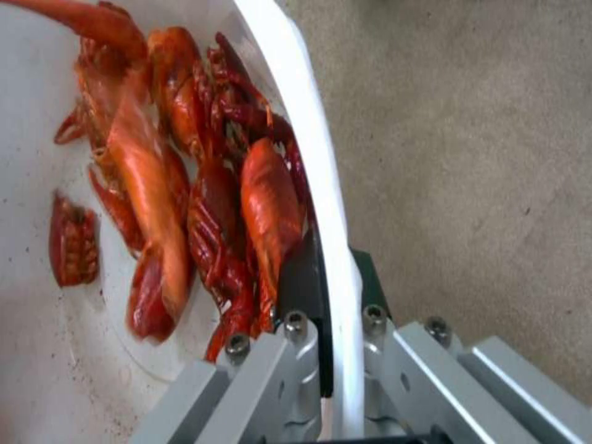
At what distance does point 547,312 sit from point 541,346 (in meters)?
0.06

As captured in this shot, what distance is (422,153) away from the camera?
0.69 meters

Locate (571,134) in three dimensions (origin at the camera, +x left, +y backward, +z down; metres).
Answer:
(-0.510, -0.561, -0.129)

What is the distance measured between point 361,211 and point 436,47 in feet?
1.06

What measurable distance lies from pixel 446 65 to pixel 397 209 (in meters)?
0.26

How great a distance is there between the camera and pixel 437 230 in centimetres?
69.5

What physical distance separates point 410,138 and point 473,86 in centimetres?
14.6

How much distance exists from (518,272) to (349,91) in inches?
19.08

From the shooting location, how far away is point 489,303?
66.8 cm

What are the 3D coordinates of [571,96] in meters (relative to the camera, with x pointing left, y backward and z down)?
(-0.504, -0.554, -0.180)

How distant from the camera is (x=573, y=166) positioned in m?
0.58

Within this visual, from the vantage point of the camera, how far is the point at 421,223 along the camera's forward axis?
70.9 centimetres

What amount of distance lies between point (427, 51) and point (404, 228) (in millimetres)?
303

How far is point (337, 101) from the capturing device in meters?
0.77

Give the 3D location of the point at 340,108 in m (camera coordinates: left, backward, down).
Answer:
(-0.110, -0.770, -0.225)

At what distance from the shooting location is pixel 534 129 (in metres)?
0.59

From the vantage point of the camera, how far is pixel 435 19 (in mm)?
652

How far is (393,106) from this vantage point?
28.01 inches
